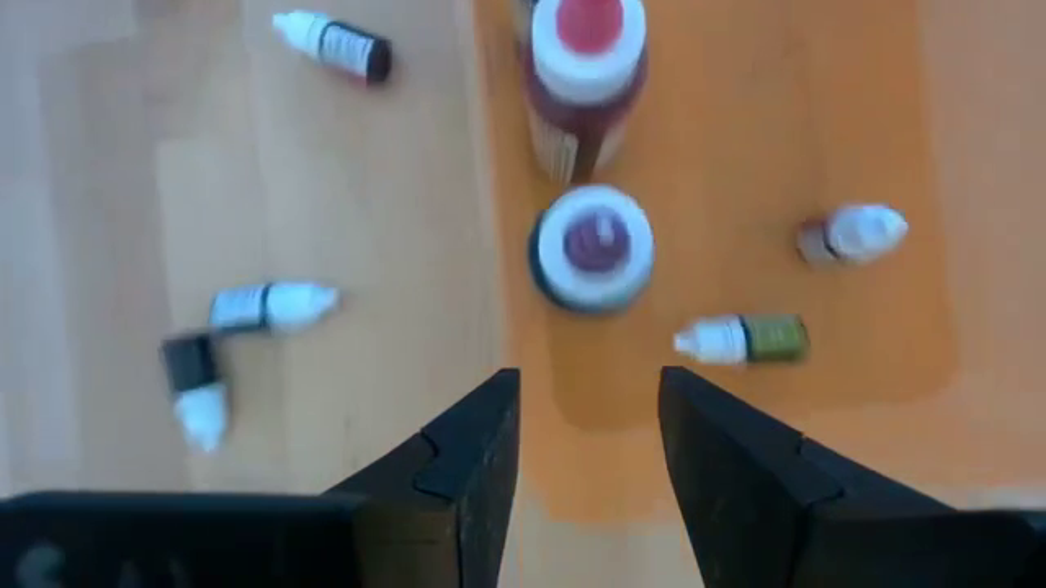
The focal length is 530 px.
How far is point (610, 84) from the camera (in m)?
0.130
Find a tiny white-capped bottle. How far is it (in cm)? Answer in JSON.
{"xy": [278, 304], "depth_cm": 21.1}
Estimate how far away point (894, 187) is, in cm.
21.7
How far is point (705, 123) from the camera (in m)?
0.220
